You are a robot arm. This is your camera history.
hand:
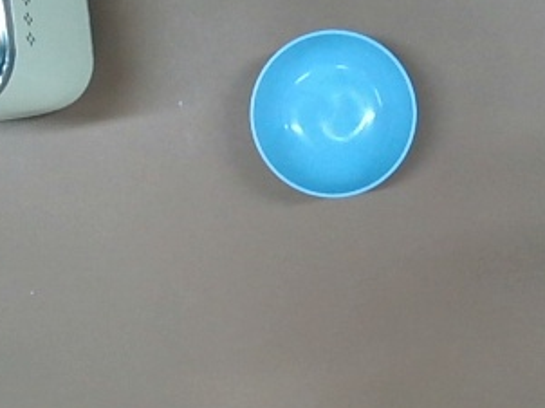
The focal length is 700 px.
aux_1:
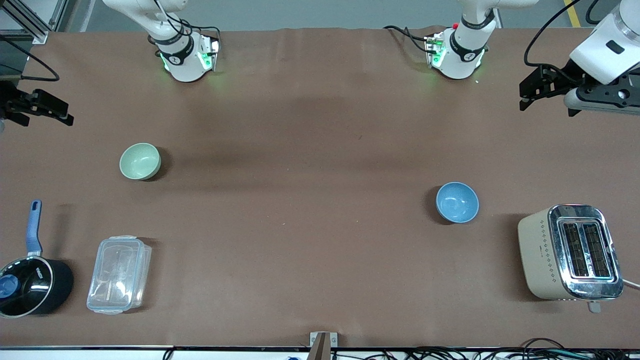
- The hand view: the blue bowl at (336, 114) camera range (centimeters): 60.7
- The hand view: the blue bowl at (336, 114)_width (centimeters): 14.2
